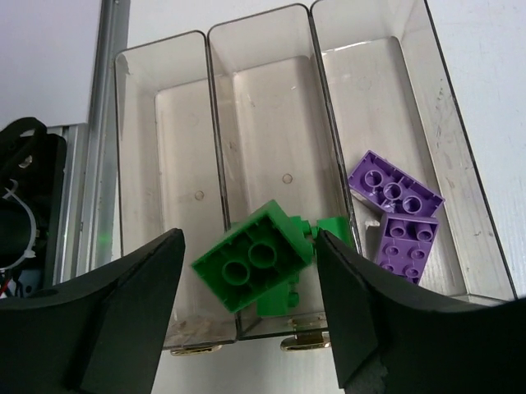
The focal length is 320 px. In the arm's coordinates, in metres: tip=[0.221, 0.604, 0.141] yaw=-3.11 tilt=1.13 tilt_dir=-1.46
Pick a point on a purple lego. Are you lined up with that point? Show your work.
Purple lego: pixel (376, 180)
Going straight down, the gripper lands at: (255, 241)
Error right in the image ≈ 0.077 m
Error up in the image ≈ 0.056 m
Image right, in the arm's axes = (cos(yaw), sin(yaw)) = (cos(-3.11), sin(-3.11)) = (-1.000, -0.032)
Image up, in the arm's axes = (-sin(yaw), cos(yaw)) = (0.032, -1.000)
Move = error right × image right + error up × image up = 0.077 × (-1.000, -0.032) + 0.056 × (0.032, -1.000) = (-0.075, -0.058) m
New position = tip + move = (0.221, 0.604) + (-0.075, -0.058) = (0.146, 0.546) m
Length of the move = √((-0.075)² + (-0.058)²) = 0.095 m
Lined up (within 0.02 m)? 0.095 ≥ 0.02, so no
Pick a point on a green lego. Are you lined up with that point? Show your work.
Green lego: pixel (264, 252)
Going straight down, the gripper lands at: (255, 241)
Error right in the image ≈ 0.004 m
Error up in the image ≈ -0.005 m
Image right, in the arm's axes = (cos(yaw), sin(yaw)) = (cos(-3.11), sin(-3.11)) = (-1.000, -0.032)
Image up, in the arm's axes = (-sin(yaw), cos(yaw)) = (0.032, -1.000)
Move = error right × image right + error up × image up = 0.004 × (-1.000, -0.032) + (-0.005) × (0.032, -1.000) = (-0.004, 0.005) m
New position = tip + move = (0.221, 0.604) + (-0.004, 0.005) = (0.217, 0.609) m
Length of the move = √((-0.004)² + 0.005²) = 0.006 m
Lined up (within 0.02 m)? 0.006 < 0.02, so yes
